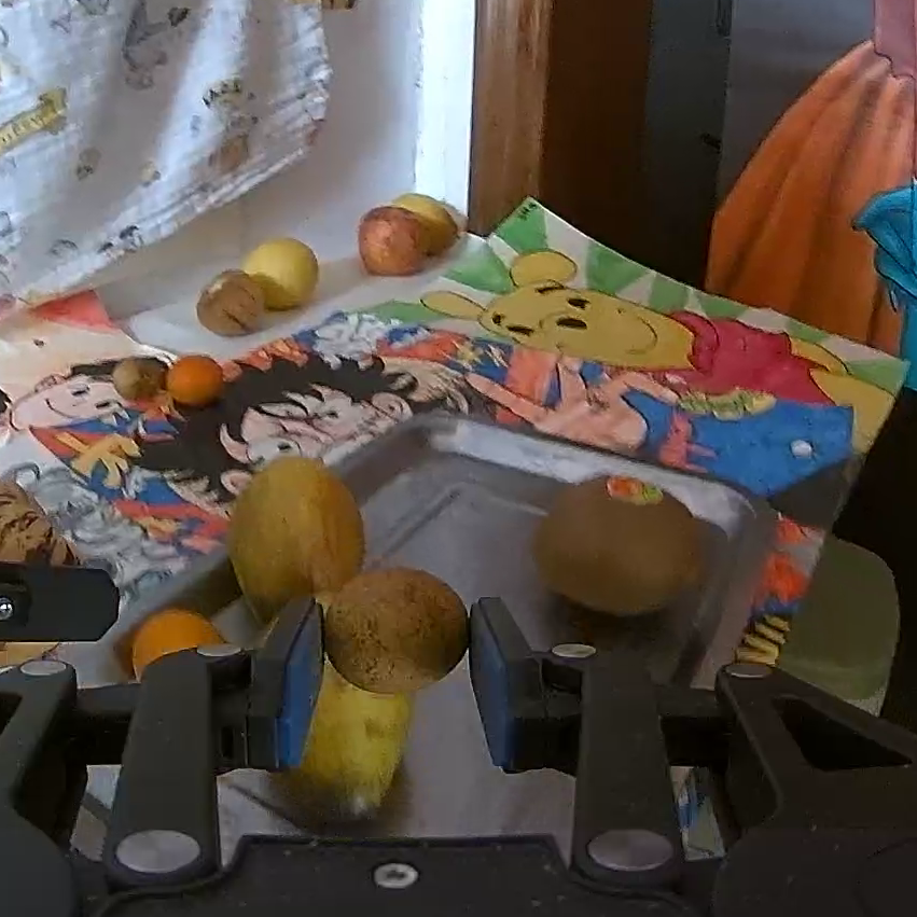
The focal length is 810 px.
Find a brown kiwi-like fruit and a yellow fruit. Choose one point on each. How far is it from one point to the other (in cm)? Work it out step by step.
Brown kiwi-like fruit: pixel (620, 545), depth ~ 28.5 cm
Yellow fruit: pixel (296, 540), depth ~ 28.4 cm
Offset in the image plane ~ 11.7 cm
Depth offset = 28.5 - 28.4 = 0.1 cm
Distance = sqrt(offset in the image plane**2 + depth offset**2) = sqrt(11.7**2 + 0.1**2) = 11.7 cm
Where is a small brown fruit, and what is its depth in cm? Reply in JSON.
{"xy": [396, 628], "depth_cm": 13.0}
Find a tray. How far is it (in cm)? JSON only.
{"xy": [496, 448], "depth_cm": 41.7}
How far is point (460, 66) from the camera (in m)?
0.705
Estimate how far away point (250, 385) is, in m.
0.492
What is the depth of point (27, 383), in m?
0.486
